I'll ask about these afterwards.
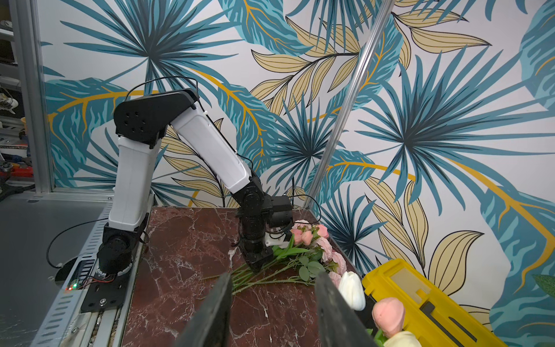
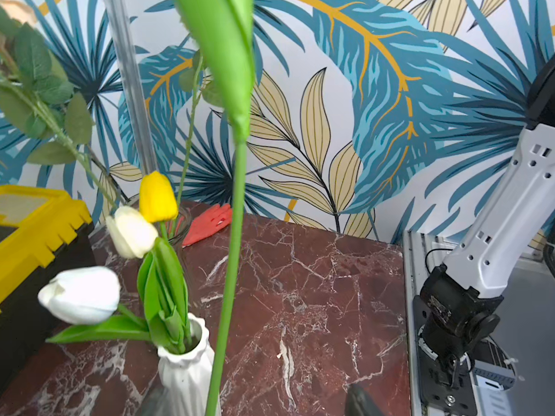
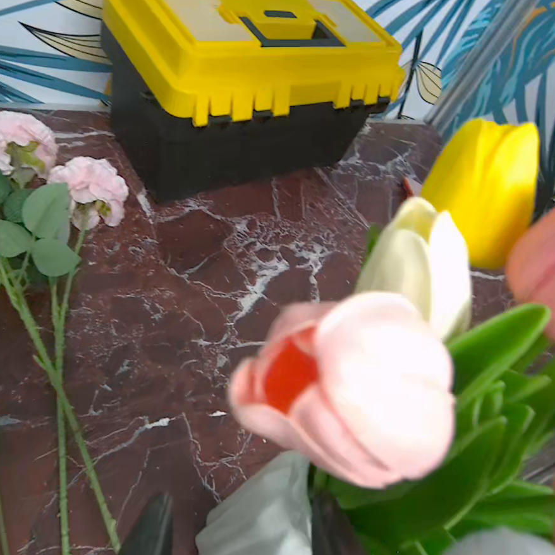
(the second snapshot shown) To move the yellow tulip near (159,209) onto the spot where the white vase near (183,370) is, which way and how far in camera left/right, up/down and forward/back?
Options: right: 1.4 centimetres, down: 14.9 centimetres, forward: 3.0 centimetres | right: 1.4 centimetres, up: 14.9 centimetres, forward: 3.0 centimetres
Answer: right: 1.4 centimetres, down: 14.9 centimetres, forward: 3.0 centimetres
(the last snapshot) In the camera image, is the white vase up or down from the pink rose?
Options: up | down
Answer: down
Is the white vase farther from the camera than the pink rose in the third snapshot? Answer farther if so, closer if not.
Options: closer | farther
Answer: farther
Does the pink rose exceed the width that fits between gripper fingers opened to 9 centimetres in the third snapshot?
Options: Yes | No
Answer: No
